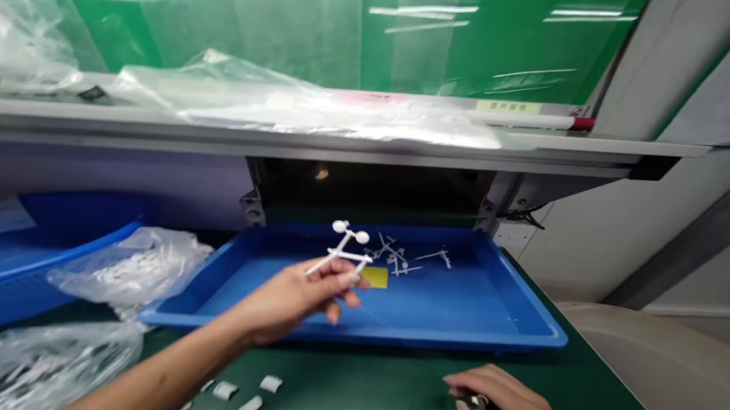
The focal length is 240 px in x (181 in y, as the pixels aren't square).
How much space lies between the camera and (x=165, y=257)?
0.352m

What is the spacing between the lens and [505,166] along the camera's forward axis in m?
0.273

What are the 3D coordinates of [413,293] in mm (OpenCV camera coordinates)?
(94, 225, 439)

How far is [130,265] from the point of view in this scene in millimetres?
406

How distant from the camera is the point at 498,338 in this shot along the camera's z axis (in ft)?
0.973

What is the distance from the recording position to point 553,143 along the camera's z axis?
26.3 centimetres

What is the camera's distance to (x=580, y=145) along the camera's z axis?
26.2cm

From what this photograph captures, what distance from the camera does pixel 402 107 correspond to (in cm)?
37.7

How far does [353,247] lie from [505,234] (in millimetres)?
367

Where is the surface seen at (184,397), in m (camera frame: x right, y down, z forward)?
(-0.147, 0.209, 0.194)

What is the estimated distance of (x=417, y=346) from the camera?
33.6cm

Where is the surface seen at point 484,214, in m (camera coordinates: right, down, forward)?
(0.247, 0.027, 0.477)

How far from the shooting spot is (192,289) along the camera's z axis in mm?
389
